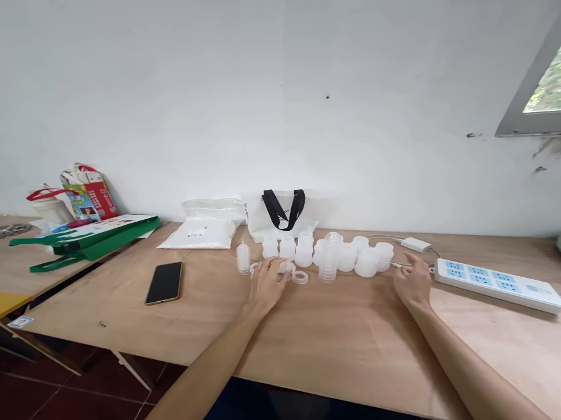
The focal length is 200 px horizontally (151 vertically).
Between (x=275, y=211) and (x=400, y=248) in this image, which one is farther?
(x=400, y=248)

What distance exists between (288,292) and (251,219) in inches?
12.32

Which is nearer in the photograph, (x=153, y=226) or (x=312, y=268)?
(x=312, y=268)

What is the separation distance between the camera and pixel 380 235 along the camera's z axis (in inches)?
30.17

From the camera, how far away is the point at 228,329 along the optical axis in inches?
14.09

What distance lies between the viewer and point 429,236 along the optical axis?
2.598 ft

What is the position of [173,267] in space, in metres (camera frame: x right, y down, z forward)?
(-0.330, 0.235, 0.562)

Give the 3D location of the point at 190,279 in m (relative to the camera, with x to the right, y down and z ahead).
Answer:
(-0.257, 0.263, 0.523)

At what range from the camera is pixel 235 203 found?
801 millimetres

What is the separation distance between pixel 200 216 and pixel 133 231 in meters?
0.29

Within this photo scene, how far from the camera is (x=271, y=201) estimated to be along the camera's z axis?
58.6cm

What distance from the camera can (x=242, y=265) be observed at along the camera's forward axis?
543 millimetres

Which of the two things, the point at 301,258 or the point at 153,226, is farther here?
the point at 153,226

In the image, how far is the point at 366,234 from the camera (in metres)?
0.78

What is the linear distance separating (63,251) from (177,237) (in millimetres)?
418

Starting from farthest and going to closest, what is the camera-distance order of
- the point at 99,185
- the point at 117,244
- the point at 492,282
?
the point at 99,185
the point at 117,244
the point at 492,282

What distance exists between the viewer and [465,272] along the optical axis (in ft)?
1.81

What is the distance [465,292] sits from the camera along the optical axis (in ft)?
1.67

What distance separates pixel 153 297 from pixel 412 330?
0.58 metres

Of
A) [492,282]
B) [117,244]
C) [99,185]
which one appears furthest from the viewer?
[99,185]

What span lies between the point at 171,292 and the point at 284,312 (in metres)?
0.29

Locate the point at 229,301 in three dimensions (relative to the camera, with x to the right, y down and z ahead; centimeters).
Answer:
(-12.3, 28.9, 45.1)

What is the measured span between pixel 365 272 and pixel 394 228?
0.35m
